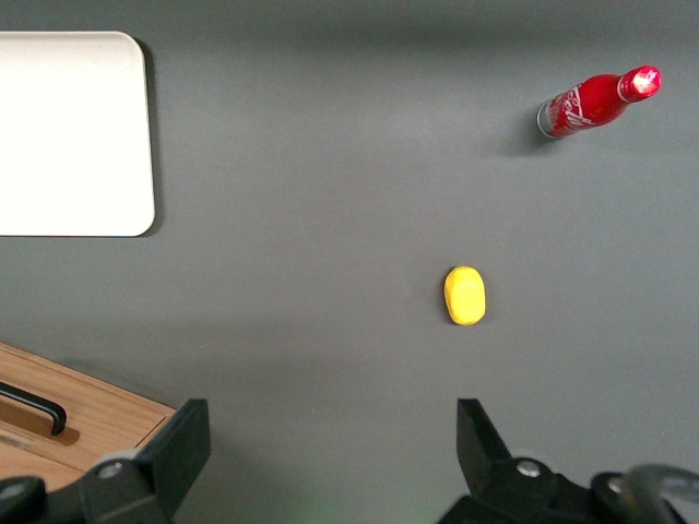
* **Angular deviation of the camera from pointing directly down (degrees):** 9
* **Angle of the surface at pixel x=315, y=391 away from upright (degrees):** 90
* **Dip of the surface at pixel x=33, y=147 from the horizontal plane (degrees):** 1
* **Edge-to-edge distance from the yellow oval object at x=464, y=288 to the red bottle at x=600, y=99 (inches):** 7.5
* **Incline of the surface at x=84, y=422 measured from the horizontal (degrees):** 85
